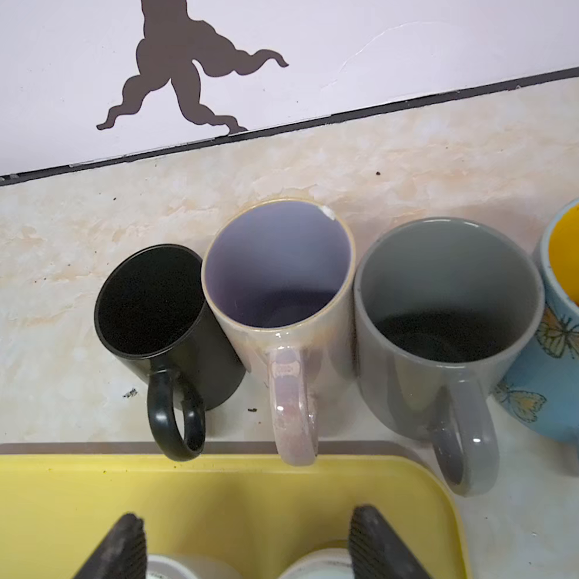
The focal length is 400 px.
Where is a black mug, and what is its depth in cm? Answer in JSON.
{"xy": [154, 320], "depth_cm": 30.6}
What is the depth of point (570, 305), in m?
0.17
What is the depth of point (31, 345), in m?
0.39
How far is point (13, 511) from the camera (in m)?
0.30
